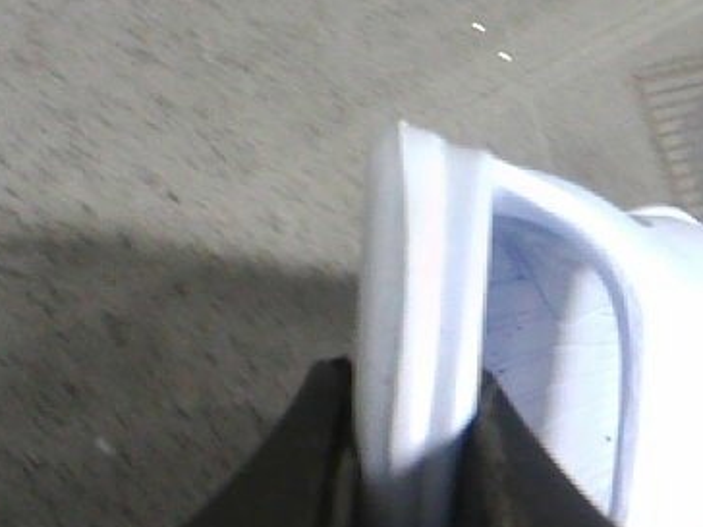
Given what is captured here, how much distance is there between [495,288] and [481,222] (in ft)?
0.178

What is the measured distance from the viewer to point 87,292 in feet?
0.876

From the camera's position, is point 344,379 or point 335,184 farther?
point 335,184

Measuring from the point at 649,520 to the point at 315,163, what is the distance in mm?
233

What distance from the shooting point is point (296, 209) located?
1.121 feet

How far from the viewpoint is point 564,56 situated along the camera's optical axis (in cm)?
57.4

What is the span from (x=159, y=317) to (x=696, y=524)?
0.565 ft

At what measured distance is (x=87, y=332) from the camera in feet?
0.861

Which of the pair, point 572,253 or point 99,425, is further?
point 99,425

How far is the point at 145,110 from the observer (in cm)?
30.6

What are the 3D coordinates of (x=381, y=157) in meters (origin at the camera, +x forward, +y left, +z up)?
(0.125, -0.004, 0.014)

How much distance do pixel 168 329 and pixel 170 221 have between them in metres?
0.036

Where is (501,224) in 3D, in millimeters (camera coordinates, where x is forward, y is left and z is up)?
(155, -25, 6)

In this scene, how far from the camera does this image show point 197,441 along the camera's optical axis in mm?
276

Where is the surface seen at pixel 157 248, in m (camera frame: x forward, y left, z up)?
(0.290, 0.058, 0.005)

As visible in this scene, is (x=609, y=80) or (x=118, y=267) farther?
(x=609, y=80)

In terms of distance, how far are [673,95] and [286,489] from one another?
2.214 feet

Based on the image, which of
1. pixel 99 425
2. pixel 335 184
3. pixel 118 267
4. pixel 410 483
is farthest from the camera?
pixel 335 184

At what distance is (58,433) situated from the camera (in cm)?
24.7

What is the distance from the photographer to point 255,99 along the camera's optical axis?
34.7cm

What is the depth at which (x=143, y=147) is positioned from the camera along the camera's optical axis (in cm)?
30.0

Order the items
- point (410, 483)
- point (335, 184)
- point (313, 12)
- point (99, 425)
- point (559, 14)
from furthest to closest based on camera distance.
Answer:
point (559, 14) → point (313, 12) → point (335, 184) → point (99, 425) → point (410, 483)
